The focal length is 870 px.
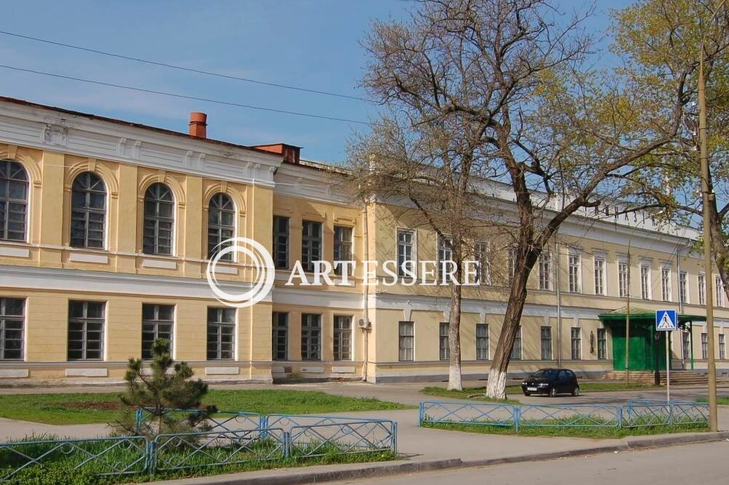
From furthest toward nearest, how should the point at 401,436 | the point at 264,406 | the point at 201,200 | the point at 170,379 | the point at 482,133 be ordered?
the point at 201,200
the point at 482,133
the point at 264,406
the point at 401,436
the point at 170,379

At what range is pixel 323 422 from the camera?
774 inches

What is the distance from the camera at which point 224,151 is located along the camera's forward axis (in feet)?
120

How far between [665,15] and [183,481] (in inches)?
1015

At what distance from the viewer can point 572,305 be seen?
178ft

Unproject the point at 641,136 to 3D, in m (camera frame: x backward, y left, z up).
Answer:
(-32.19, -10.08, 3.85)

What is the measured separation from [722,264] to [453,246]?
9.84 metres

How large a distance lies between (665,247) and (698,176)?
120 feet

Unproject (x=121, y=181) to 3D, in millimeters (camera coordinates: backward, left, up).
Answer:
(-33661, 9435, 2361)

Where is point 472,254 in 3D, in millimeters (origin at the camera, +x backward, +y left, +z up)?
(-34808, -4272, -471)

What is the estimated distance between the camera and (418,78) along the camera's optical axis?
30.5 m

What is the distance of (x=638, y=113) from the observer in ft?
106

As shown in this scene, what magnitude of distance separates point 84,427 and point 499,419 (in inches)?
395

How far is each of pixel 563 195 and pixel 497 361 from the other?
6.30 m

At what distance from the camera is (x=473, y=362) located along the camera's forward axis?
155ft

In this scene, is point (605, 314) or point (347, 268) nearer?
point (347, 268)

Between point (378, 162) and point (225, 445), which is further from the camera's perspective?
point (378, 162)

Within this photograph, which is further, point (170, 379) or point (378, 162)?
point (378, 162)

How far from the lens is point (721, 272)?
33.0 metres

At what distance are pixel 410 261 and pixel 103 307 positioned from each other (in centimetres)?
1732

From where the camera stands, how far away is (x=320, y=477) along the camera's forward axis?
496 inches

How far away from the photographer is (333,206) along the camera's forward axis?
1655 inches

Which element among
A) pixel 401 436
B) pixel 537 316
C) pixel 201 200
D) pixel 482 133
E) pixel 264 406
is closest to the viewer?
pixel 401 436
